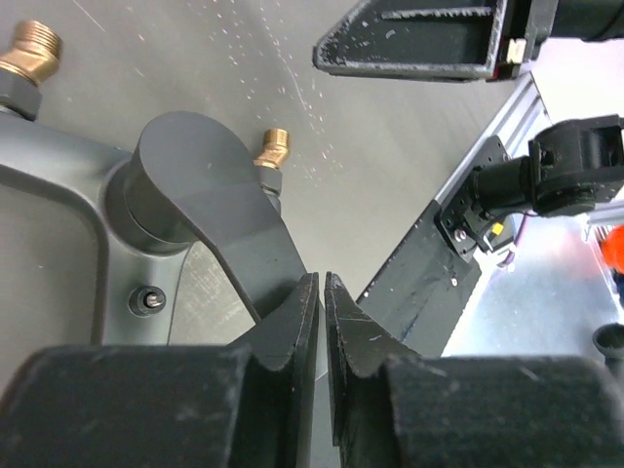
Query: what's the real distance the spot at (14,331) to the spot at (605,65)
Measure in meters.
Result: My estimate is 0.760 m.
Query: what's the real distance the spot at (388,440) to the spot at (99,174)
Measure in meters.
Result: My estimate is 0.205 m.
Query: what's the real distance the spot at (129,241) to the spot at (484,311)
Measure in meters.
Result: My estimate is 0.393 m.
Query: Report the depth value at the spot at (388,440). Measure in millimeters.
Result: Roughly 35 mm from the viewpoint.
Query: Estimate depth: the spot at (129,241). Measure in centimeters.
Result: Close to 20.0 cm.
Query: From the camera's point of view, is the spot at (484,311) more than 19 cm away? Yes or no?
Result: yes
